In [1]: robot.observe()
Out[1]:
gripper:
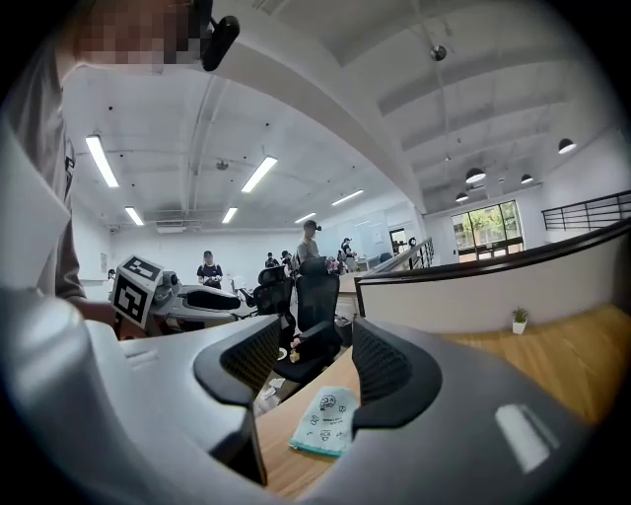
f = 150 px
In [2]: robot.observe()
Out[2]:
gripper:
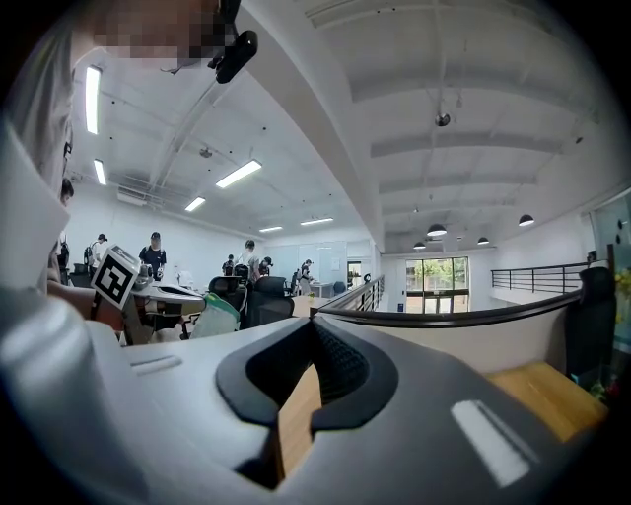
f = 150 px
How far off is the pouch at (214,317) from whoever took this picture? Around 0.2 meters.
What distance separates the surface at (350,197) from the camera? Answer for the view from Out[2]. Around 1.9 meters.
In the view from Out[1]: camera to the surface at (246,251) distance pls Around 5.7 meters.
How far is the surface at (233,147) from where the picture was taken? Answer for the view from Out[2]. Around 2.6 meters.
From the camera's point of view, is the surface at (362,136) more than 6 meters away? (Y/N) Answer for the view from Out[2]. N.
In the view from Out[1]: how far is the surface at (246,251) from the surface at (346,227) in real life Around 4.2 meters.
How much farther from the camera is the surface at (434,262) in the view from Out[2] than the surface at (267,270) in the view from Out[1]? 4.2 meters.
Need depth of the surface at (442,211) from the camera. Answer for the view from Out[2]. Around 4.5 meters.
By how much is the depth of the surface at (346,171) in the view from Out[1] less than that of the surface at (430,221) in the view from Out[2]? 0.9 meters.
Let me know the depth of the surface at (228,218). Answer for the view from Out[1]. Around 4.2 meters.
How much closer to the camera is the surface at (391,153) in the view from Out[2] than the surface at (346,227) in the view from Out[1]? 3.4 meters.
